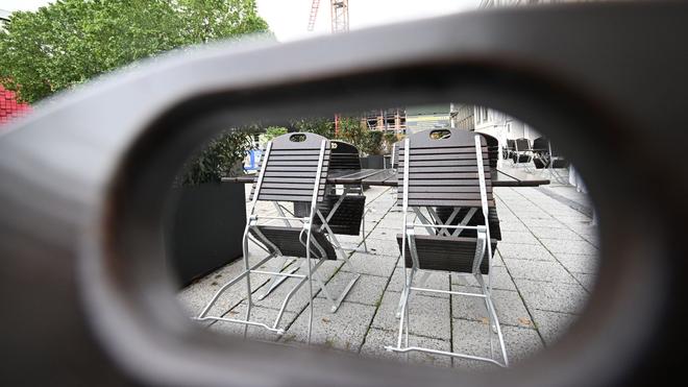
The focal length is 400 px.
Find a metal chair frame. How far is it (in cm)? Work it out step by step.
Pixel: (476, 264)
Edges: (408, 139), (456, 356)
Span in the image = √((456 - 408)² + (356 - 139)²) = 222 px
True span ≈ 90.7 cm
Depth = focal length · true span / span in the image = 400 · 90.7 / 222 = 163.4 cm
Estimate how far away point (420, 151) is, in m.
1.745
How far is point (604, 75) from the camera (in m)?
0.531
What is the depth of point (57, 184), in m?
0.658
